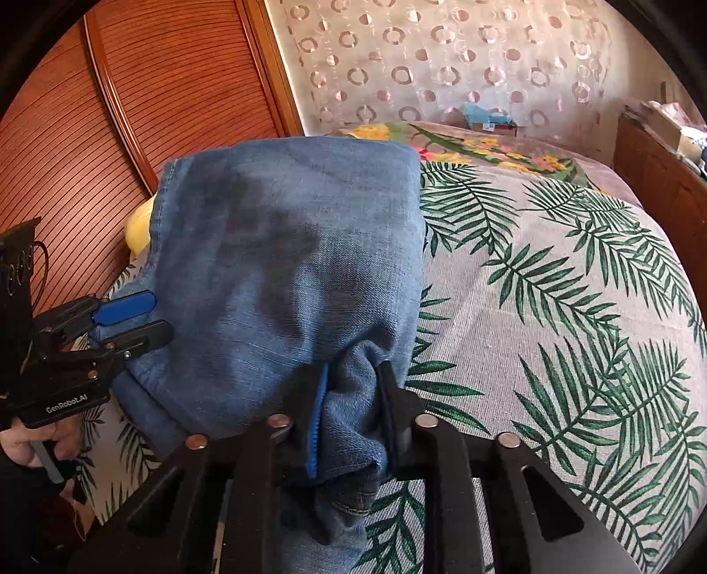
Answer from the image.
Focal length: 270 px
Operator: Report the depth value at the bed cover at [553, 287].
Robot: approx. 14.7 centimetres
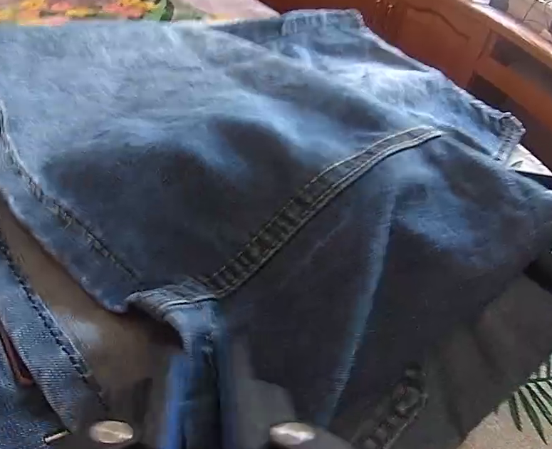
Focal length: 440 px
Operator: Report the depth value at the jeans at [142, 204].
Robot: approx. 13.5 centimetres
